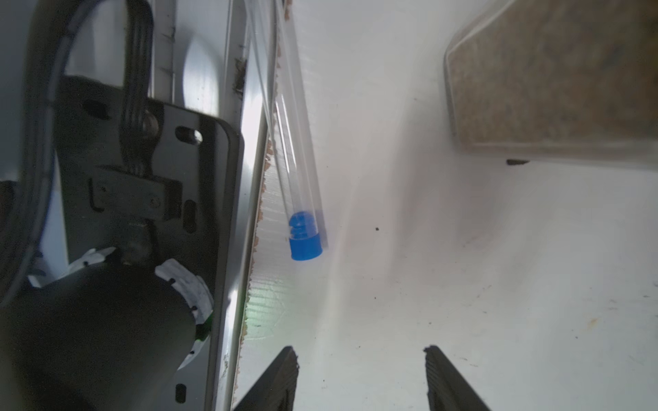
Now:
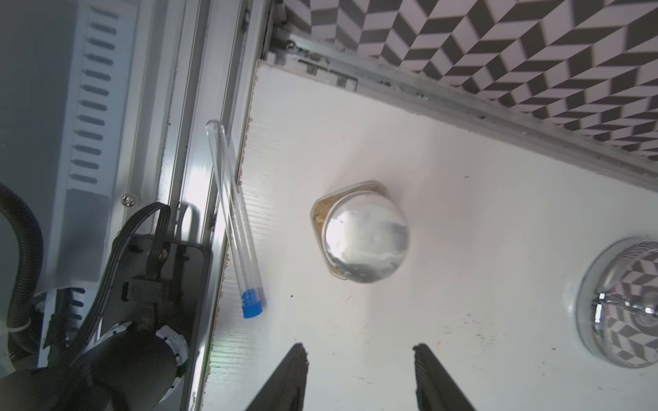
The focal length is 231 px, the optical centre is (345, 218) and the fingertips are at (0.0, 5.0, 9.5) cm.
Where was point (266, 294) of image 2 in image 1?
[329, 224]
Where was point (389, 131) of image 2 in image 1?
out of view
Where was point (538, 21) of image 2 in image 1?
out of view
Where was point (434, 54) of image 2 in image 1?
out of view
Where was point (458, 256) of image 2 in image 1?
out of view
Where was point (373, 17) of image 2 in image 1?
out of view
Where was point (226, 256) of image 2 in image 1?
[266, 147]
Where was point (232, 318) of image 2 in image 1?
[277, 256]
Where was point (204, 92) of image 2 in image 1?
out of view
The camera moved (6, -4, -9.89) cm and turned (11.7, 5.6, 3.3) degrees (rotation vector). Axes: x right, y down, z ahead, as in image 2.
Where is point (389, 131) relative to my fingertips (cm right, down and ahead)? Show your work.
In image 1: out of view, so can't triangulate
Depth by eye: about 24.3 cm
Right of the camera: about 4.6 cm
Down from the camera: about -8.6 cm
From the fingertips = (right, down, depth) - fingertips = (4.6, -8.6, 24.3) - (0.0, 5.0, 9.5) = (4.6, -13.6, 14.8) cm
Is that point where the fingertips would close? no
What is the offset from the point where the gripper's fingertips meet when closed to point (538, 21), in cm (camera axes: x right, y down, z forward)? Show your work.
In image 1: out of view, so can't triangulate
Depth by eye: about 18.1 cm
Right of the camera: about 15.1 cm
Down from the camera: about -14.6 cm
From the fingertips = (right, down, depth) - fingertips = (15.1, -14.6, 18.1) - (0.0, 5.0, 9.5) = (15.1, -19.6, 8.6) cm
Is that point where the fingertips would close? no
